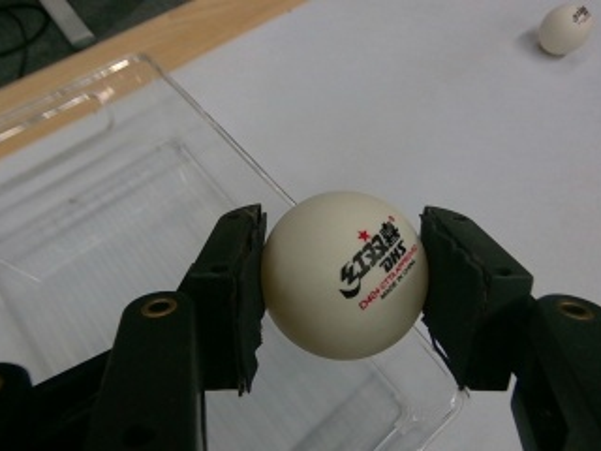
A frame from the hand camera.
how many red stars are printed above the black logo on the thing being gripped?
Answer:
just one
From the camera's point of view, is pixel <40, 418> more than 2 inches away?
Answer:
yes
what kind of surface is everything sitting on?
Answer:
a white tabletop with a wooden edge
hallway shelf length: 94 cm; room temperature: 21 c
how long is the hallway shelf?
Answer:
94 cm
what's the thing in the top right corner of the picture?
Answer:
it's a white ping-pong ball.
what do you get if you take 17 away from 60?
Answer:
60 minus 17 is 43.
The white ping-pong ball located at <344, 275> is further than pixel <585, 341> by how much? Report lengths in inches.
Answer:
Approximately 0.8 inches.
